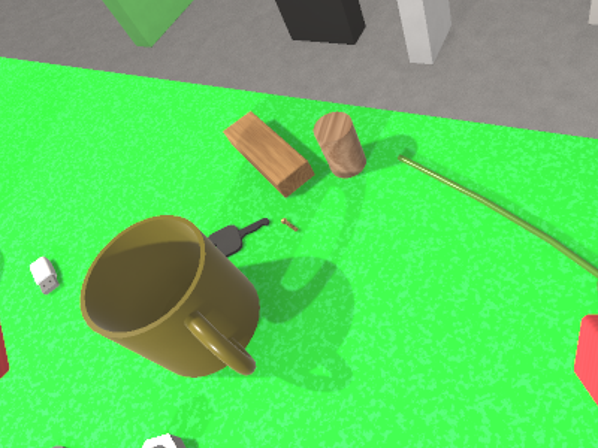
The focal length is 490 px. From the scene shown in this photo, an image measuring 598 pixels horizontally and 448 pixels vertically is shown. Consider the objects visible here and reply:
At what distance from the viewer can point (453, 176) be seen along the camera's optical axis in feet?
1.167

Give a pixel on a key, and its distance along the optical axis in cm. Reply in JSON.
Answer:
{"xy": [235, 236], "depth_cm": 39.4}

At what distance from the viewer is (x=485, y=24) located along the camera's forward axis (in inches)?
65.73

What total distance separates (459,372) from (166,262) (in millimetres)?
209

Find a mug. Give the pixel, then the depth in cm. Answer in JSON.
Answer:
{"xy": [157, 282], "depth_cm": 36.7}

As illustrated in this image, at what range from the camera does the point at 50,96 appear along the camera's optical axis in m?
0.608

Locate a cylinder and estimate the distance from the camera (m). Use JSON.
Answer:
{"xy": [340, 144], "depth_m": 0.358}

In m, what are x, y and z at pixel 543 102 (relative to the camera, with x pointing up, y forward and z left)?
(0.375, 1.401, -0.753)

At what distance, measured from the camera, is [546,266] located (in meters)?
0.296

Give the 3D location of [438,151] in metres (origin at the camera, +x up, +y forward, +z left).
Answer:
(0.057, 0.373, -0.111)

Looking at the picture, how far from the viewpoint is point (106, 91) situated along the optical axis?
575 millimetres

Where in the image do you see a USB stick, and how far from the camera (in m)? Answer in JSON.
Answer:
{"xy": [44, 275], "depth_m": 0.434}

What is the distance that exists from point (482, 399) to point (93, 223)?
13.95 inches

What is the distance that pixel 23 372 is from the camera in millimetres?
399

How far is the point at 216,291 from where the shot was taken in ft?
0.994

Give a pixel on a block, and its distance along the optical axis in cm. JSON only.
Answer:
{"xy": [269, 154], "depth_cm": 40.6}

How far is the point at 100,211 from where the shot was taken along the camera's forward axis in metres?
0.468
